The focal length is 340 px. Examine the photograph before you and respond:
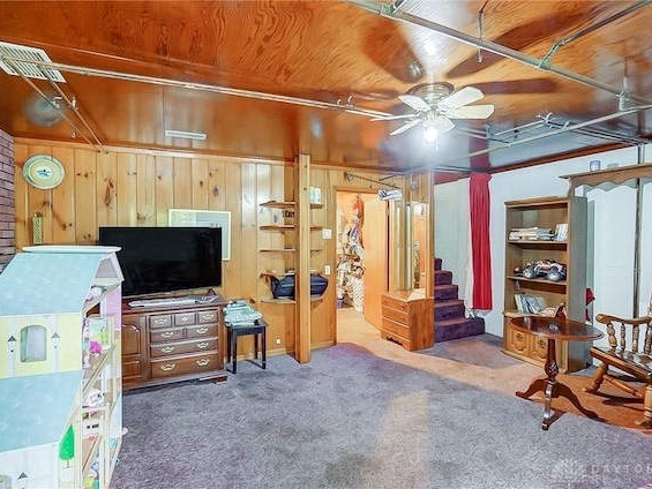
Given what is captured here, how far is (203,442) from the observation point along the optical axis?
2368 mm

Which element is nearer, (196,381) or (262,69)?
(262,69)

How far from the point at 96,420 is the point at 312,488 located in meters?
1.23

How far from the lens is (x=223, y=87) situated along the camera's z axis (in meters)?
2.12

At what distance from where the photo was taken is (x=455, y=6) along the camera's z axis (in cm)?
145

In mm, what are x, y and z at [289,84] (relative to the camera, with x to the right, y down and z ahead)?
(-236, -1005, 2147)

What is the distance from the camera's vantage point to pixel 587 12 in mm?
1533

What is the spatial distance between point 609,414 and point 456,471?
5.36 ft

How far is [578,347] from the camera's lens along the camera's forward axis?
3.84 m

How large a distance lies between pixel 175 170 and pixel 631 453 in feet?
14.6

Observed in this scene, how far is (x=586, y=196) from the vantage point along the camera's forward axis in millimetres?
4065

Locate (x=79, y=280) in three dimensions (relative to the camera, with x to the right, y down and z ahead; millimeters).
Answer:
(-1156, 170, 1550)

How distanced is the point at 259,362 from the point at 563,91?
145 inches

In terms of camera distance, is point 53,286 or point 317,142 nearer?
point 53,286

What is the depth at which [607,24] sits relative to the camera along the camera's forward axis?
160 centimetres

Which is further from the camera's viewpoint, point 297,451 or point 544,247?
point 544,247

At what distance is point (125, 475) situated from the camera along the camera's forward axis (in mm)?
2013

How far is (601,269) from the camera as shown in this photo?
396 centimetres

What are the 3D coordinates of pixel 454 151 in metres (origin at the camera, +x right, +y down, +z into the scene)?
(1.42, -1.04, 3.89)

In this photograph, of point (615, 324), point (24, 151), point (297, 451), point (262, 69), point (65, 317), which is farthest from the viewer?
point (615, 324)

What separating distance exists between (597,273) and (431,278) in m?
1.76

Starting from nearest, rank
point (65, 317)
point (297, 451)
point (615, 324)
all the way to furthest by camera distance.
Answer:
1. point (65, 317)
2. point (297, 451)
3. point (615, 324)

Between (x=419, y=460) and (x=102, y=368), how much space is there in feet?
6.53
